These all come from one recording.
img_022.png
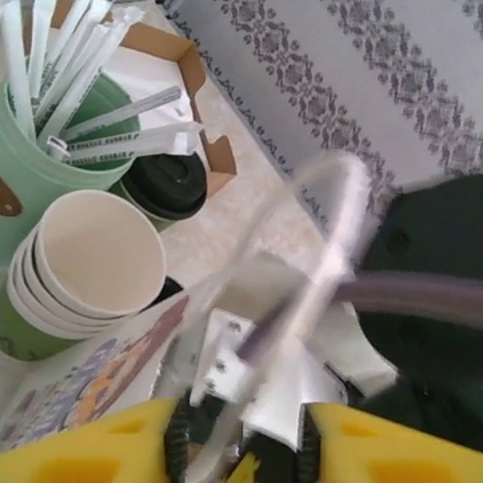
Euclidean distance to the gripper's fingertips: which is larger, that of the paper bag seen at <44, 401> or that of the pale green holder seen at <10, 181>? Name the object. The pale green holder
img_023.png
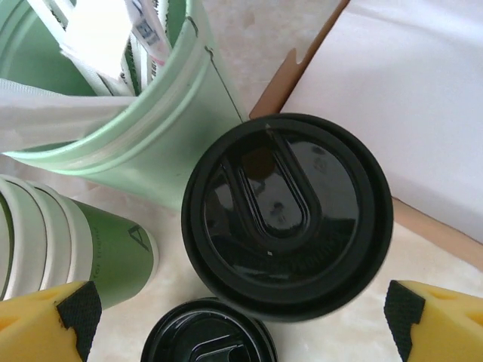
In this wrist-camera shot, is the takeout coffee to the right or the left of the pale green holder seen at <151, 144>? Right
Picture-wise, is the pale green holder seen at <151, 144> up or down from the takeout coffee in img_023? Up
